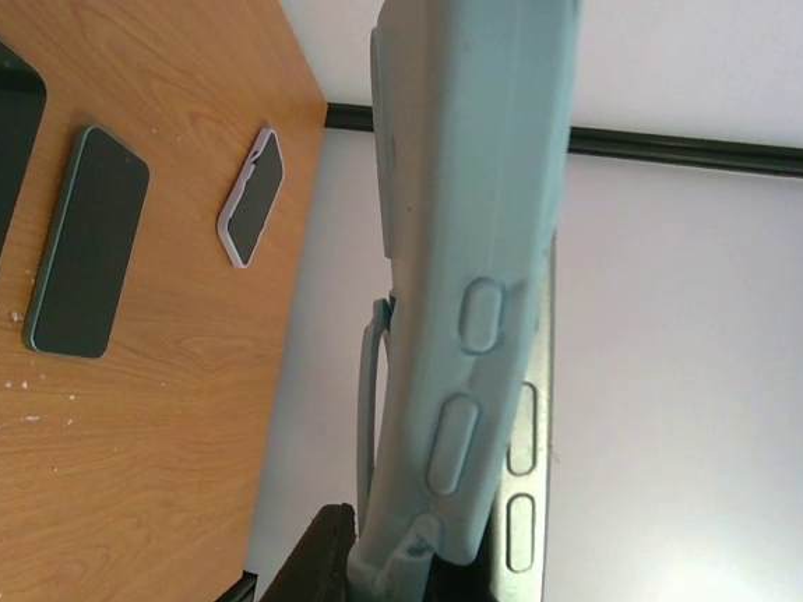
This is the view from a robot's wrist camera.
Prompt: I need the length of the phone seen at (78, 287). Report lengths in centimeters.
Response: Best guess, 15 cm.

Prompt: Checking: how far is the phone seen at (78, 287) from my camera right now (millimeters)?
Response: Somewhere near 353 mm.

